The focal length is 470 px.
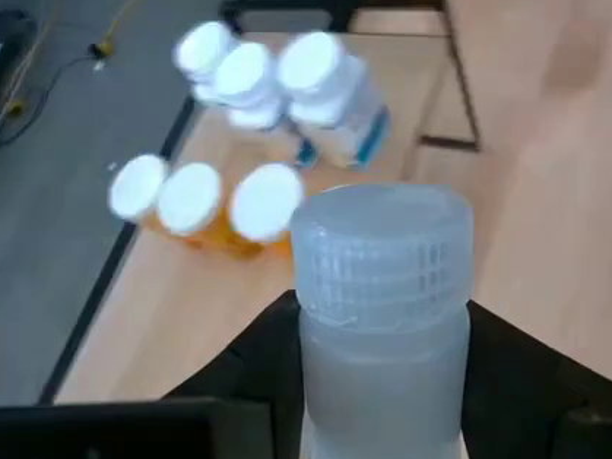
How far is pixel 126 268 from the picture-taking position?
378mm

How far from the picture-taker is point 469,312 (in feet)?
0.309

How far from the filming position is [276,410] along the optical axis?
78mm

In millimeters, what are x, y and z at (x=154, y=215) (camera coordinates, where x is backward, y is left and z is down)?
(-305, 95, -9)

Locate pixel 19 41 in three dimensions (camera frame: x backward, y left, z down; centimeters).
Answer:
(-286.7, 165.6, -108.8)

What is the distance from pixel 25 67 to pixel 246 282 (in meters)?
3.061

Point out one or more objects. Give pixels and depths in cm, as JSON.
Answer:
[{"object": "held vial", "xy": [381, 345], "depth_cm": 8.2}]

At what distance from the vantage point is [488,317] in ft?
0.295

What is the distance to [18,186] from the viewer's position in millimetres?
2355

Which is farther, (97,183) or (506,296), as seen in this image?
(97,183)

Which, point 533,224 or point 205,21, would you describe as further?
point 205,21

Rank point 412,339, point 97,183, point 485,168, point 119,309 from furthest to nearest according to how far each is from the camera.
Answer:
point 97,183 → point 485,168 → point 119,309 → point 412,339

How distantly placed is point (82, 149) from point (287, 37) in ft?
6.886

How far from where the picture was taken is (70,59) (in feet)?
8.562

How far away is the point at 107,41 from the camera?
251.1 cm

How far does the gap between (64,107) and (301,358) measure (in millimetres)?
2712

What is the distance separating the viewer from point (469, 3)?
1.691 feet

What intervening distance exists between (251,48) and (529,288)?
0.925 feet
